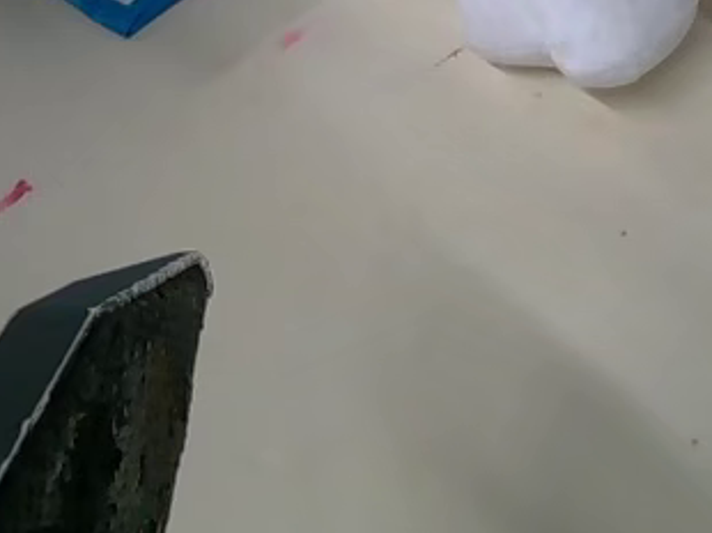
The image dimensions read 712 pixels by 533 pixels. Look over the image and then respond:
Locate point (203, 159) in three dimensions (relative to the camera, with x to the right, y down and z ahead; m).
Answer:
(-0.038, -0.027, 0.227)

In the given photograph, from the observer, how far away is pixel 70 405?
0.069 meters

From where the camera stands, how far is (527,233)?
0.199 meters

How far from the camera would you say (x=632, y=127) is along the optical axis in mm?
209

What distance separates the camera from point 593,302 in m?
0.185

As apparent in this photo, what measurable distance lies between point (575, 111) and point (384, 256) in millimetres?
61

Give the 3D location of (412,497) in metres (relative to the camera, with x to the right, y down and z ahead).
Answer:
(0.010, 0.042, 0.168)

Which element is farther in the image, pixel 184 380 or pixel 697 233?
pixel 697 233

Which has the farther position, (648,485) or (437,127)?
(437,127)

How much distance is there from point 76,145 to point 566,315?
132 mm

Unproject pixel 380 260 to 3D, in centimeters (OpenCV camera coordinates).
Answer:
(0.5, -0.1, 20.0)

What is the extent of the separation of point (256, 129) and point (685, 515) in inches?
5.37

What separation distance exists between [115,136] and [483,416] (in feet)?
0.404

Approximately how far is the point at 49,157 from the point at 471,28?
4.40 inches

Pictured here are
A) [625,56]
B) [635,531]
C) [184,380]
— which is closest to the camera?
[184,380]

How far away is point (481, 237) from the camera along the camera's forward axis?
20.0cm

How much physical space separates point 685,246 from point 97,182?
0.140m

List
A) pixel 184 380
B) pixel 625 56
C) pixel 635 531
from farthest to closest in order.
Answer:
pixel 625 56, pixel 635 531, pixel 184 380

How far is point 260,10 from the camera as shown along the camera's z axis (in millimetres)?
261

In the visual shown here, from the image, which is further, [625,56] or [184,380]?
[625,56]

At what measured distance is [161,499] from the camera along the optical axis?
3.42 inches

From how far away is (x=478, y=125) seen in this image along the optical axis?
219 mm

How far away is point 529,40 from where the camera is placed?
0.691ft
